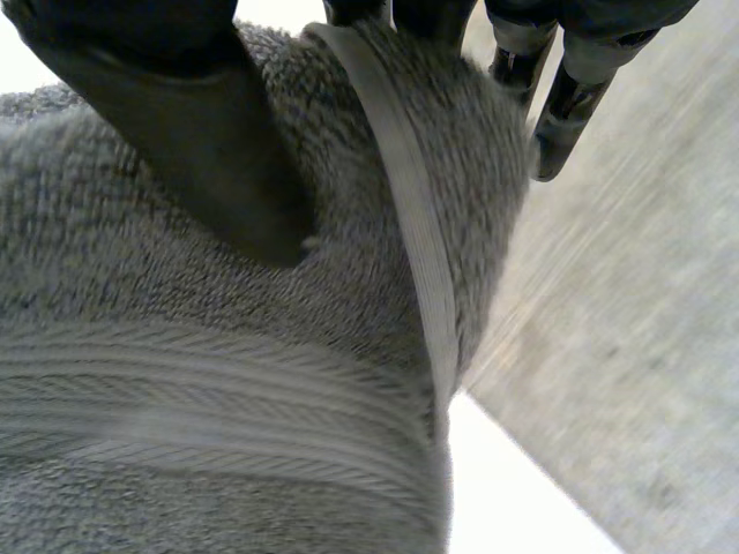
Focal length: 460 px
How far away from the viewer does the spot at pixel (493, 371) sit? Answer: 55.3 centimetres
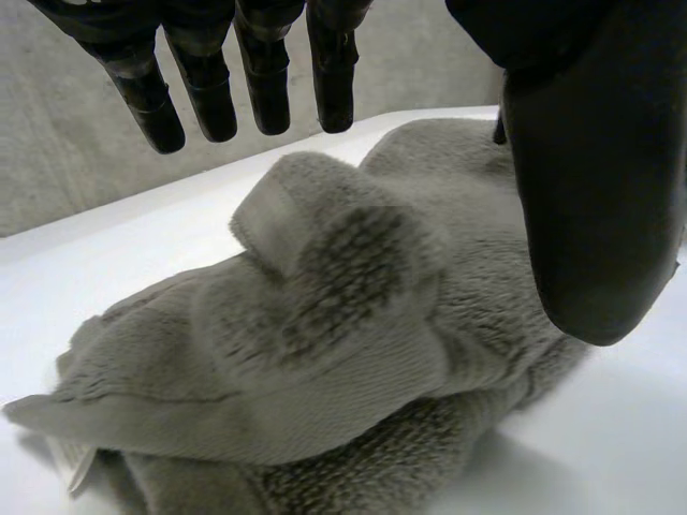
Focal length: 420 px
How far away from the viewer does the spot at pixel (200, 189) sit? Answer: 56.9 centimetres
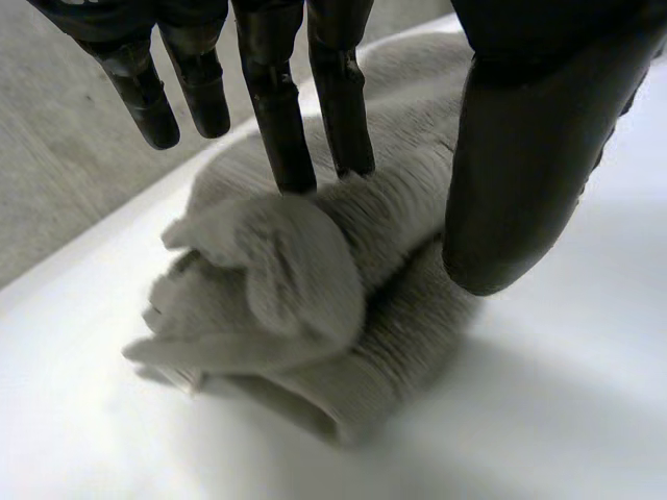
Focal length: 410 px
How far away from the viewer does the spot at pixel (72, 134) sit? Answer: 59.2 centimetres
